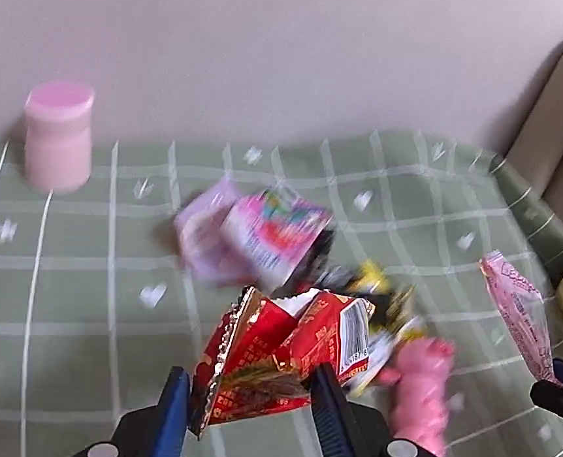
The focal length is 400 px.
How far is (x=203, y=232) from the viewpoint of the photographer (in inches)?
10.96

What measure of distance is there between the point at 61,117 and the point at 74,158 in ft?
0.126

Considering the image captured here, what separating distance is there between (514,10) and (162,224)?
43.0 centimetres

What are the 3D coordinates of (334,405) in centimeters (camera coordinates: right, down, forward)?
(1.4, 4.3, 9.2)

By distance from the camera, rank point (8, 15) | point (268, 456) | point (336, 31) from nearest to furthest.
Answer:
point (268, 456), point (8, 15), point (336, 31)

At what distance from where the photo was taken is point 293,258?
10.86 inches

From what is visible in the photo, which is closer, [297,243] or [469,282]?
[297,243]

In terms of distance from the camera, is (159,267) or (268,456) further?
(159,267)

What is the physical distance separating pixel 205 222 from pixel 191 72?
0.449 feet

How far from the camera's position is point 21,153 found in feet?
0.962

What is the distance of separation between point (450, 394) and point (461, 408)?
1.5 cm

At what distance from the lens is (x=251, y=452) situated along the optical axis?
0.194m

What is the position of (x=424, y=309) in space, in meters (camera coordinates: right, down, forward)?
(0.122, 0.065, 0.319)

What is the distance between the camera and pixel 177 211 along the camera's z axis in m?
0.299

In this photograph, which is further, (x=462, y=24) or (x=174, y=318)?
(x=462, y=24)

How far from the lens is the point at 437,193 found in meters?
0.405

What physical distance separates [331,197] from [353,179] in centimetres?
3.1

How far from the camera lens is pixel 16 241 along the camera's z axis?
0.234m

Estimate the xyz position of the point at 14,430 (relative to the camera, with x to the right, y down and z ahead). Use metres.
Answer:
(-0.137, 0.100, 0.152)

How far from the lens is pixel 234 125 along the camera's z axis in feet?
1.183

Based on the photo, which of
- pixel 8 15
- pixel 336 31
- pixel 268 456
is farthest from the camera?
pixel 336 31

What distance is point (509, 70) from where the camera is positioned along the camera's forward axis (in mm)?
392

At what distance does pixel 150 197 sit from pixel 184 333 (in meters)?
0.122
